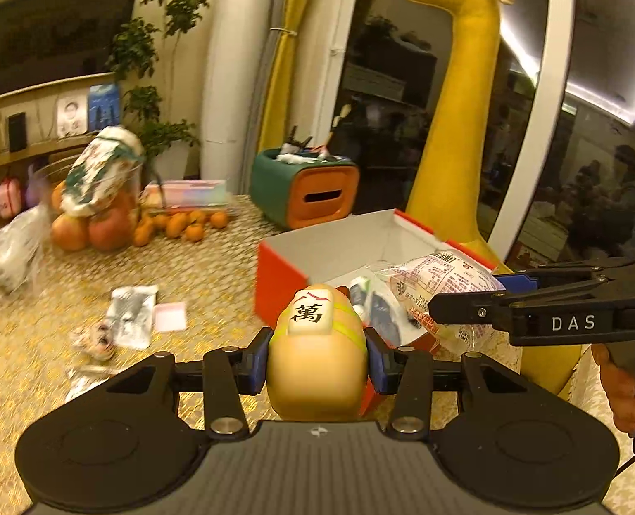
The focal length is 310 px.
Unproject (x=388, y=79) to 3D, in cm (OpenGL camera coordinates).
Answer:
(48.3, 122.7, -183.5)

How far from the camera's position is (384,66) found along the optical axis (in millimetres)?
1767

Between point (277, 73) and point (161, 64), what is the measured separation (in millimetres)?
680

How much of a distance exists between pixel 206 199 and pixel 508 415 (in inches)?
24.22

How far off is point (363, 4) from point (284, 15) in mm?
556

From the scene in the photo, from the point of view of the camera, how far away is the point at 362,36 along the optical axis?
1523 millimetres

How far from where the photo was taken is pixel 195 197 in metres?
0.588

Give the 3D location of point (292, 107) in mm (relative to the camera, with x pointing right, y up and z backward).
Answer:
(-139, 837, -1588)

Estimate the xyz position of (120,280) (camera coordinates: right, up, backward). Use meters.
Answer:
(-0.305, -0.035, -0.411)

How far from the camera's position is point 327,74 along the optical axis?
1452 millimetres

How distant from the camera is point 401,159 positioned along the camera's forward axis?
2383 millimetres

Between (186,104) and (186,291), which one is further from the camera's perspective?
(186,104)

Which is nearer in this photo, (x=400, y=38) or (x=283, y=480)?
(x=283, y=480)

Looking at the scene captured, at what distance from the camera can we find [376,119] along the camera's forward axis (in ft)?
6.547

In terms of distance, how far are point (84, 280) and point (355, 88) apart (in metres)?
1.823

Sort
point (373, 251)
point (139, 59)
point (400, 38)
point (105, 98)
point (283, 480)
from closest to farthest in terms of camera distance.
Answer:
point (283, 480) < point (373, 251) < point (139, 59) < point (105, 98) < point (400, 38)

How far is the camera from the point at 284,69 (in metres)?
1.413

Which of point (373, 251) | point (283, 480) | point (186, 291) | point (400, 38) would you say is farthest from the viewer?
point (400, 38)

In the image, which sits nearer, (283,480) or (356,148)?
(283,480)

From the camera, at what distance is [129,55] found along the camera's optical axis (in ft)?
3.560

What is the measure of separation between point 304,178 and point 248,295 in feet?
0.781

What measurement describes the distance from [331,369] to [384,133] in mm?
2287

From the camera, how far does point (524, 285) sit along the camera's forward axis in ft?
0.578
